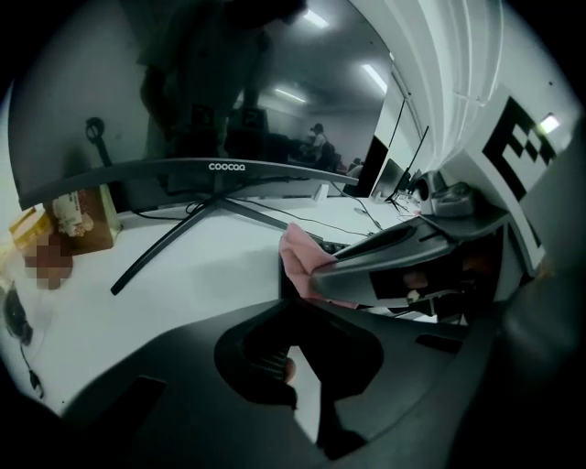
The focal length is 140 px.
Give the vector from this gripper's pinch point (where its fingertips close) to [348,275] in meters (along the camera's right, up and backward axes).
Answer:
(0.027, 0.027, 0.030)

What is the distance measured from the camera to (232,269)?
0.17 m

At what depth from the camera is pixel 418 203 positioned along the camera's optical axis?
1605 millimetres

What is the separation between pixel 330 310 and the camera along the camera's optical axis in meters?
0.08

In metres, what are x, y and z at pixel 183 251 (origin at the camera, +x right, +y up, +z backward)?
(-0.150, -0.026, -0.161)

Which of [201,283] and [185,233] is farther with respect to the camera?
[185,233]

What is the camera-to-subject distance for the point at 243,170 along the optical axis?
6.33 inches

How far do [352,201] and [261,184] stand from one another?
436 millimetres

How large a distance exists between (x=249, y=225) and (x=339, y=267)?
19.6 centimetres

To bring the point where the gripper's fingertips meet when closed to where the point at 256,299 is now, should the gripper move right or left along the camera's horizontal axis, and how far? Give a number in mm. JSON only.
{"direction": "left", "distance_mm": 48}

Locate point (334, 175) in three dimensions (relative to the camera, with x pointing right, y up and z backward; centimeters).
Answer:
(8.7, 11.7, -26.4)

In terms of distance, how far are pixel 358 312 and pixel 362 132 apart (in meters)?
0.32

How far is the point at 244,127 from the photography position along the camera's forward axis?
0.13 m

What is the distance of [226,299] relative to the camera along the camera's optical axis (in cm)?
13.4

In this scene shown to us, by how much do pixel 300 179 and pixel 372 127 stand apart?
206 mm

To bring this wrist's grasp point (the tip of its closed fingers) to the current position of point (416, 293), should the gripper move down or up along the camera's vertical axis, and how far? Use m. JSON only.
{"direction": "up", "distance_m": 0.020}

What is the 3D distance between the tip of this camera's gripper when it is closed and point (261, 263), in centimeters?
9.2

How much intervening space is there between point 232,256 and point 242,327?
0.440 ft

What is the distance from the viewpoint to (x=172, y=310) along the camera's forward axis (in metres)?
0.10

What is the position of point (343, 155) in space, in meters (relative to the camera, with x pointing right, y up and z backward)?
(0.103, 0.156, -0.247)

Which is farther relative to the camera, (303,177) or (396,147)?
(396,147)

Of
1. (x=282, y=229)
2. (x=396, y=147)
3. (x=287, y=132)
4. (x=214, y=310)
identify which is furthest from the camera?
(x=396, y=147)

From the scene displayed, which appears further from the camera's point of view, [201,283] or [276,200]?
[276,200]

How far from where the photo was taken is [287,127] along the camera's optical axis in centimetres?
16.1

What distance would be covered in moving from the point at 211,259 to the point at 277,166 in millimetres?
159

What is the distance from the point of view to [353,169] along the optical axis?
0.29 meters

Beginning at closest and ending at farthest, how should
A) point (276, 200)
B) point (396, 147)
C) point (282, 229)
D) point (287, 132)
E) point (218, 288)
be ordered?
point (218, 288) < point (287, 132) < point (282, 229) < point (276, 200) < point (396, 147)
